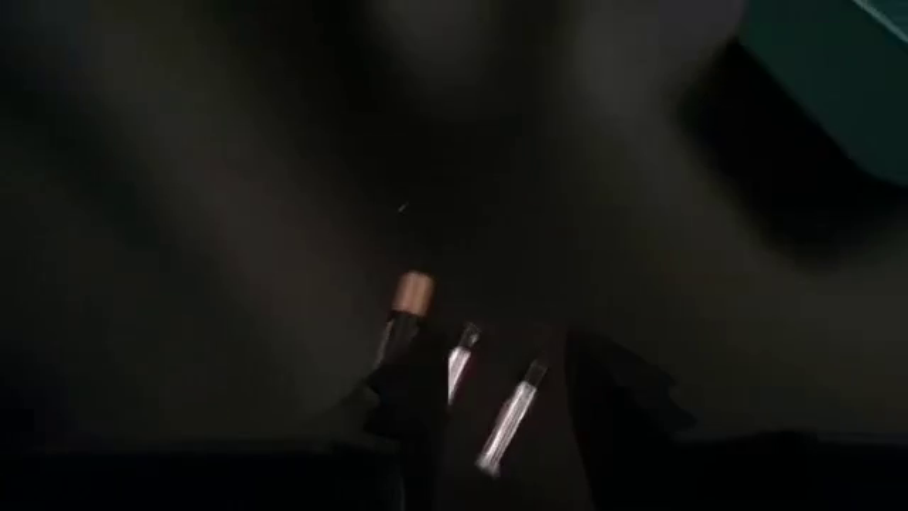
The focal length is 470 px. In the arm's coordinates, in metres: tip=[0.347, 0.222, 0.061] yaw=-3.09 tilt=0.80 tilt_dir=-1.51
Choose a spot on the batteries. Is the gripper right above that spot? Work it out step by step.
Batteries: pixel (510, 423)
Spot straight below the gripper: (487, 390)
Error right in the picture: about 0.008 m
Error up in the picture: about -0.011 m
Picture right, in the arm's axes = (cos(yaw), sin(yaw)) = (cos(-3.09), sin(-3.09)) = (-0.999, -0.052)
Picture up, in the arm's axes = (-sin(yaw), cos(yaw)) = (0.052, -0.999)
Move = error right * picture right + error up * picture up = 0.008 * (-0.999, -0.052) + (-0.011) * (0.052, -0.999) = (-0.009, 0.011) m
Goal = tip + move = (0.347, 0.222) + (-0.009, 0.011) = (0.338, 0.233) m
Length of the move = sqrt((-0.009)^2 + 0.011^2) = 0.014 m
Lined up (within 0.02 m)? 0.014 < 0.02, so yes
